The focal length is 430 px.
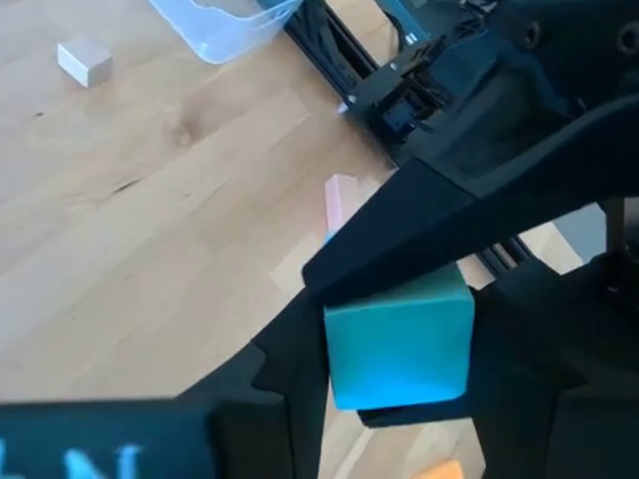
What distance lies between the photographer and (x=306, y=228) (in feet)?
1.554

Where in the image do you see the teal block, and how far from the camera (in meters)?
(397,337), 0.087 meters

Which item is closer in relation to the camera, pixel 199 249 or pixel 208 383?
pixel 208 383

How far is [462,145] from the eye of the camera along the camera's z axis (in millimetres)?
93

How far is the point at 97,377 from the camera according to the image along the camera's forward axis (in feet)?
1.122

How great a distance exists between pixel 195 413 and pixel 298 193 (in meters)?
0.451

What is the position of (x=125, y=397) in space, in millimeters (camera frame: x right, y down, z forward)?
(-151, 123, 346)

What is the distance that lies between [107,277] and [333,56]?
371 millimetres

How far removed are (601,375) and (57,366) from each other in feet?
1.203

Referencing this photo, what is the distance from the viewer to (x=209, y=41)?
0.453 meters

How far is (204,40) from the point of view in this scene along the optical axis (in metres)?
0.456

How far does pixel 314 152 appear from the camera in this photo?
0.512 metres

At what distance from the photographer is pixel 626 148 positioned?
0.072 metres

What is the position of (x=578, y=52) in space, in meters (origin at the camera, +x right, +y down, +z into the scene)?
(0.054, -0.039, 0.085)

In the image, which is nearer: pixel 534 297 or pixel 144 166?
pixel 534 297

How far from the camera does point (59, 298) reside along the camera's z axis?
1.136ft

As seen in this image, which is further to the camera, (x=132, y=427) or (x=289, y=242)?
(x=289, y=242)

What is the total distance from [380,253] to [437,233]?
0.012 m
